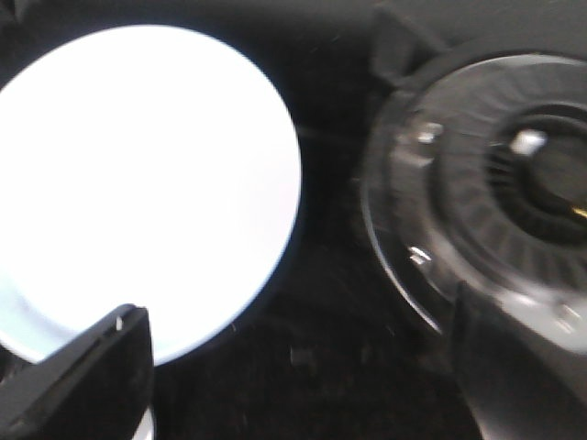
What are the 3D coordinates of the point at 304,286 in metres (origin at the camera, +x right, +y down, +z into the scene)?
(0.007, 0.039, 0.230)

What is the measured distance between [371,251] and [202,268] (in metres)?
0.087

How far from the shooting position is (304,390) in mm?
216

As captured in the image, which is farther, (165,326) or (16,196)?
(16,196)

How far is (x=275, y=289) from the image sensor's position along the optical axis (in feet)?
0.756

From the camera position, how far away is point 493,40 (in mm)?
242

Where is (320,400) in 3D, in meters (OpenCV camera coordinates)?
(0.014, 0.090, 0.214)

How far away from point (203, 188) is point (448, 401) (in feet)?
0.525

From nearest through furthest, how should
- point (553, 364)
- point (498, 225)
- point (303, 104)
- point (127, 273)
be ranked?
point (553, 364), point (498, 225), point (127, 273), point (303, 104)

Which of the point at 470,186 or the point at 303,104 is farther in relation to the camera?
the point at 303,104

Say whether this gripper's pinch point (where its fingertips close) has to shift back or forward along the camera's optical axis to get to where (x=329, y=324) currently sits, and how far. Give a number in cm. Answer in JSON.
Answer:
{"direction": "forward", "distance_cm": 10.7}

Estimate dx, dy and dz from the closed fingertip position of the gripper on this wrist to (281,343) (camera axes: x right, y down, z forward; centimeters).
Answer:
(-0.8, 3.4, 10.6)

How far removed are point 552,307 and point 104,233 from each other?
220mm

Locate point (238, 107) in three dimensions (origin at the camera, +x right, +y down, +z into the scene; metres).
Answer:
(-0.029, -0.056, 0.248)

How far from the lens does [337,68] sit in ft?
0.872

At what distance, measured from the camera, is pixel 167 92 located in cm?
26.2

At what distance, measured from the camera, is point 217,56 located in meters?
0.249

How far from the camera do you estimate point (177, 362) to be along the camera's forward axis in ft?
0.734

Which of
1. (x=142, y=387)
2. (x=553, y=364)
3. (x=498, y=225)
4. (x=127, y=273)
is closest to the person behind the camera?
(x=553, y=364)

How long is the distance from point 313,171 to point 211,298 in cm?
8.6

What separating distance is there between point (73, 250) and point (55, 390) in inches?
6.97

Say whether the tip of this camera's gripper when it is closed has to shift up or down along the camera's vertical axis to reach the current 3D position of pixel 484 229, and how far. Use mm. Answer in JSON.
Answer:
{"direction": "up", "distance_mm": 23}

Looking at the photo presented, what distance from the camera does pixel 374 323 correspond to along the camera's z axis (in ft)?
0.728

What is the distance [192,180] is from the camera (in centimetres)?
24.7

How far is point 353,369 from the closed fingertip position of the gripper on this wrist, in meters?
0.113

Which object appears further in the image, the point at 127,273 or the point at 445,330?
the point at 127,273

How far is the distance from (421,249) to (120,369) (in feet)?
0.501
